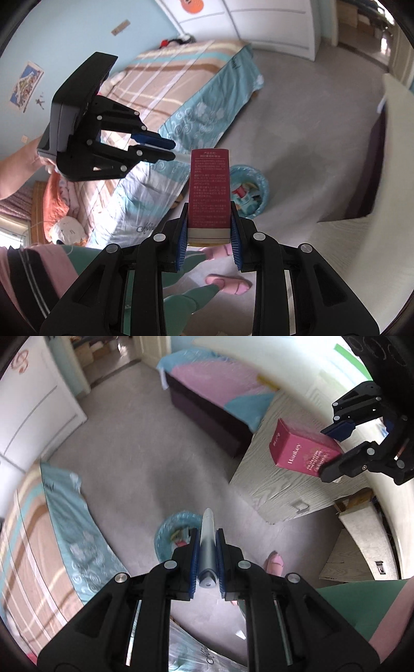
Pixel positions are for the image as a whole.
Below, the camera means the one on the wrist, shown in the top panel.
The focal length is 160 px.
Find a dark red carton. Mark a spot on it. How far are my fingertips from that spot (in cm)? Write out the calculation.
Where the fingertips would meet: pixel (210, 214), depth ≈ 12.9 cm
Dark red carton: pixel (209, 191), depth ≈ 9.7 cm
Ahead = object depth − fingertip depth = 9.7 − 12.9 = -3.2 cm
Right of the fingertips ≈ -0.1 cm
Down from the fingertips ≈ -2.3 cm
Total distance = √(ahead² + right² + down²) = √((-3.2)² + (-0.1)² + (-2.3)²) = 3.9 cm
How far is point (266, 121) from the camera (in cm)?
93.4
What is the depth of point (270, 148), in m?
0.867
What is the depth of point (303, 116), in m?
0.840
